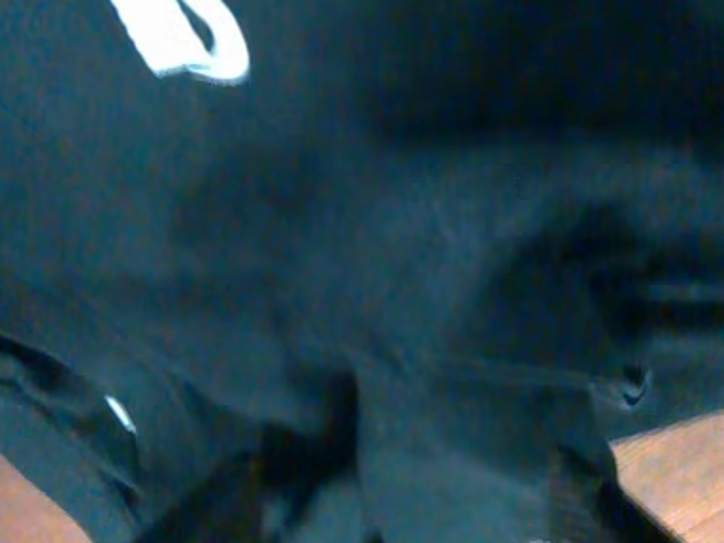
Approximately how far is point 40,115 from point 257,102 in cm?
5.7

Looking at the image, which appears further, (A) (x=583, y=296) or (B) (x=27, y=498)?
(B) (x=27, y=498)

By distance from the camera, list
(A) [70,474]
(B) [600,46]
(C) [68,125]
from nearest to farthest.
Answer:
(B) [600,46]
(C) [68,125]
(A) [70,474]

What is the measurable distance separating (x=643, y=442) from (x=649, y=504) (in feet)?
0.069

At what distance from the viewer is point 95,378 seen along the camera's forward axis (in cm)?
18.2

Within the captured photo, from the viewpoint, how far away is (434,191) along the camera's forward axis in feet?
0.499

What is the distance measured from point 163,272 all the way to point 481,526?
115 mm

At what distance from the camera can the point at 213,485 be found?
3.16 inches

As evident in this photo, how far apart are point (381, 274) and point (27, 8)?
10.9 cm

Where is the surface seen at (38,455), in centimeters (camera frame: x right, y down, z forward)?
(-9.7, 5.6, 19.3)

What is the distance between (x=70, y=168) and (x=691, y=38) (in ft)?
0.518

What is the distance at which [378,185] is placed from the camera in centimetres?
15.4

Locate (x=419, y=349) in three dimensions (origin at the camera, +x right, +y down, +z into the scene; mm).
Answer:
(16, 21, 164)

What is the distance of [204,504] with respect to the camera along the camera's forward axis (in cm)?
7.6

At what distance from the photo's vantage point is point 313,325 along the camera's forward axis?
0.551 ft

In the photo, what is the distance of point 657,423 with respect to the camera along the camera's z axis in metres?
0.163

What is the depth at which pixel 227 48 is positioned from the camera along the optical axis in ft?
0.494

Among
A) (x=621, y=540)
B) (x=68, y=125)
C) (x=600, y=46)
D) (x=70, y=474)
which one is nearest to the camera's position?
(x=621, y=540)

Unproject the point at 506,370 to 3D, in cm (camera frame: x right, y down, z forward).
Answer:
(3.9, 2.6, 16.1)

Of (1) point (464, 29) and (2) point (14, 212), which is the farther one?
(2) point (14, 212)

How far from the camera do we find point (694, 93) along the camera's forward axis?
0.457ft

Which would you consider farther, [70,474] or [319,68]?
[70,474]

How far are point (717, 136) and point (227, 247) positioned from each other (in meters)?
0.126
